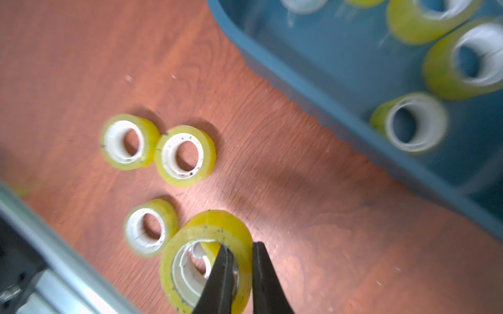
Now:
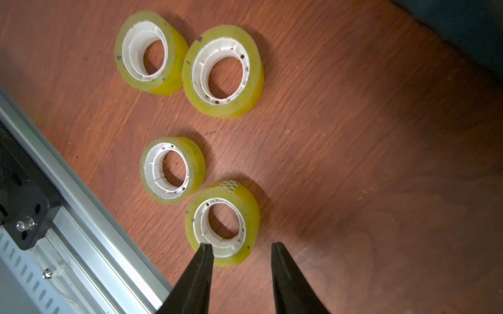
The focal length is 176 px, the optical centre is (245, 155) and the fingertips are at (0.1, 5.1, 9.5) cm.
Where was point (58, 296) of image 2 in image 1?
out of view
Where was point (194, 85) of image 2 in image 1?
[164, 165]
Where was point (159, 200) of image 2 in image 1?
[140, 254]
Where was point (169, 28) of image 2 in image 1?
[143, 126]
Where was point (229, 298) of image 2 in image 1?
out of view
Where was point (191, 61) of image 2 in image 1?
[160, 149]
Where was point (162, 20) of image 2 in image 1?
[137, 120]
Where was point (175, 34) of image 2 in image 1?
[148, 128]
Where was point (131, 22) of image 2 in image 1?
[113, 121]
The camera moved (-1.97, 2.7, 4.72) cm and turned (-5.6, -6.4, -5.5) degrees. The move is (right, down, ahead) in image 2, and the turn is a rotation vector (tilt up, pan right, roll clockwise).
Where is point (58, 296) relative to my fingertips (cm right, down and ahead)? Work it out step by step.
Match in image 1: out of view, so can't triangulate
Depth by eye ≈ 17.3 cm
Right of the camera ≈ -18.4 cm
Down from the camera ≈ 13.0 cm
From the fingertips = (right, down, depth) − fingertips = (-18.4, 13.0, 17.3) − (0.1, 5.1, 9.5) = (-18.5, 7.9, 7.8) cm
Between the fingers? no
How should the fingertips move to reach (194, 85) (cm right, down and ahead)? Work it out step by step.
Match in image 1: (164, 165)
Lens distortion: small, but non-square pixels can throw off triangulation
Depth by eye ≈ 10.6 cm
Right of the camera ≈ -3.1 cm
Down from the camera ≈ -3.9 cm
From the fingertips = (right, down, depth) − fingertips = (-3.1, -3.9, 10.6) − (0.1, 5.1, 9.5) = (-3.2, -9.0, 1.1) cm
Between the fingers? no
